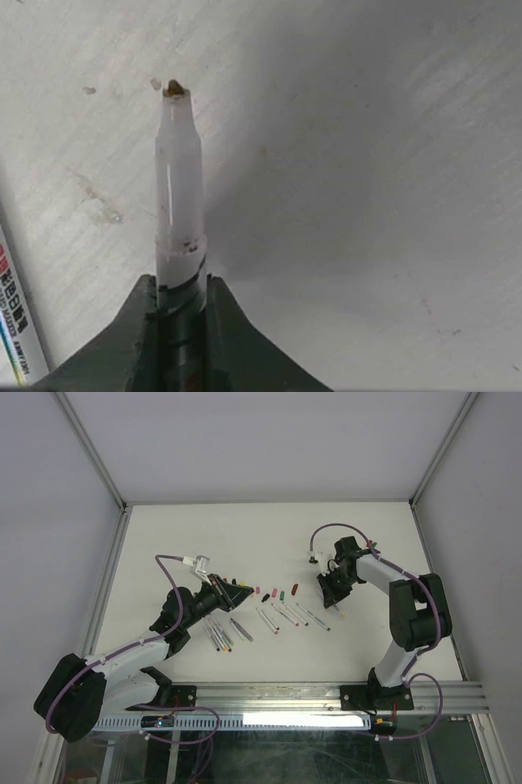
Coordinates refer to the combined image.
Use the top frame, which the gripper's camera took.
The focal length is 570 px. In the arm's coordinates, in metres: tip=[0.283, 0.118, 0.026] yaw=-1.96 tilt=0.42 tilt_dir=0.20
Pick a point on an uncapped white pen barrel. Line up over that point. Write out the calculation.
Uncapped white pen barrel: pixel (182, 179)
Spot straight below the gripper: (192, 270)
Error right in the picture ≈ 0.005 m
Error up in the picture ≈ 0.043 m
Picture right, in the arm's axes = (cos(yaw), sin(yaw)) = (cos(-1.96), sin(-1.96)) = (-0.379, -0.925)
Picture up, in the arm's axes = (-sin(yaw), cos(yaw)) = (0.925, -0.379)
Move = error right × picture right + error up × picture up = 0.005 × (-0.379, -0.925) + 0.043 × (0.925, -0.379) = (0.038, -0.021) m
New position = tip + move = (0.283, 0.118) + (0.038, -0.021) = (0.321, 0.097) m
Distance to move = √(0.038² + (-0.021)²) = 0.043 m
Lined up to begin with (within 0.02 m)? 0.043 ≥ 0.02, so no
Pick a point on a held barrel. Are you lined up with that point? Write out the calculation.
Held barrel: pixel (180, 260)
Spot straight below the gripper: (192, 270)
Error right in the picture ≈ 0.006 m (measured parallel to the ground, though from here the point appears left of the landing spot)
Error up in the picture ≈ 0.026 m
Picture right, in the arm's axes = (cos(yaw), sin(yaw)) = (cos(-1.96), sin(-1.96)) = (-0.379, -0.925)
Picture up, in the arm's axes = (-sin(yaw), cos(yaw)) = (0.925, -0.379)
Move = error right × picture right + error up × picture up = 0.006 × (-0.379, -0.925) + 0.026 × (0.925, -0.379) = (0.022, -0.015) m
New position = tip + move = (0.283, 0.118) + (0.022, -0.015) = (0.305, 0.103) m
Distance to move = √(0.022² + (-0.015)²) = 0.027 m
Lined up (within 0.02 m)? 0.027 ≥ 0.02, so no
